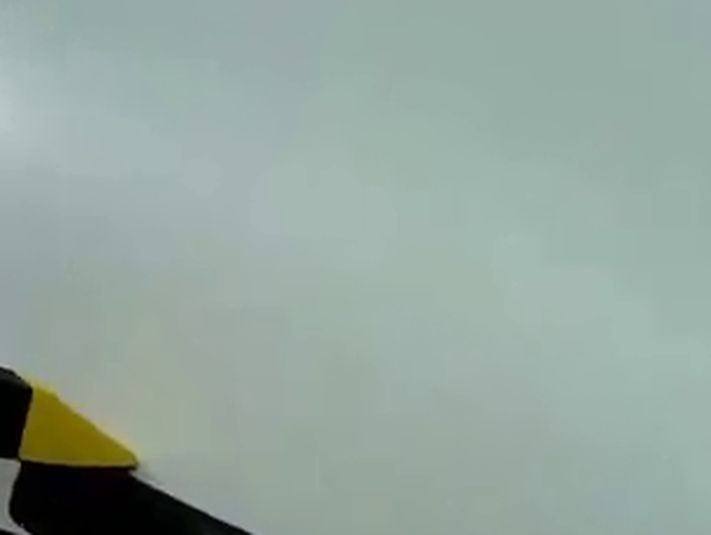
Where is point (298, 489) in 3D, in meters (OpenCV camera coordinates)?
(-0.016, 0.067, 0.137)

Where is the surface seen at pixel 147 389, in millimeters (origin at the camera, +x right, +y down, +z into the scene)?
(-72, 42, 157)

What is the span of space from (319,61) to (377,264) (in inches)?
4.18

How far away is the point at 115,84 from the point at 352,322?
0.616 ft

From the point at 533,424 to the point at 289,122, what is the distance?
0.480ft

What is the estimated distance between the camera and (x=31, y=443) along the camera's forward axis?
109 mm

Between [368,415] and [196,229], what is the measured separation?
96 millimetres

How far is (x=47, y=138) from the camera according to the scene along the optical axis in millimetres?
224

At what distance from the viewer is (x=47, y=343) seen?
0.170 m

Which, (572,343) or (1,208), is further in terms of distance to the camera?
(1,208)

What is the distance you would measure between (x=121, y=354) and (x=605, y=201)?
7.37 inches

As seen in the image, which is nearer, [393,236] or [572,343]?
[572,343]

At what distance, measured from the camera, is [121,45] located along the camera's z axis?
24.6 centimetres

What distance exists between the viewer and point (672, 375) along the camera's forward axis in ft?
0.448

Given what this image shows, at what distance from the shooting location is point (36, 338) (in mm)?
172

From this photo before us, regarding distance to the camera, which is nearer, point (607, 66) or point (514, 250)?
point (514, 250)

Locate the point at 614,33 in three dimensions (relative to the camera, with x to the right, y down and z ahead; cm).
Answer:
(13.2, -12.0, 20.2)

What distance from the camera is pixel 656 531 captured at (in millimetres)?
117

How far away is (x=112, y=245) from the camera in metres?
0.185

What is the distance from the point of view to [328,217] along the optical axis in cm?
17.5

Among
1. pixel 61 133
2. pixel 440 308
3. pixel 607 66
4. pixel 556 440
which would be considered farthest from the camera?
pixel 61 133

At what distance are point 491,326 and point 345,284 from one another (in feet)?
0.163

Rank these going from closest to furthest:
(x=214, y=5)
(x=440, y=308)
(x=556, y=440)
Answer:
(x=556, y=440), (x=440, y=308), (x=214, y=5)
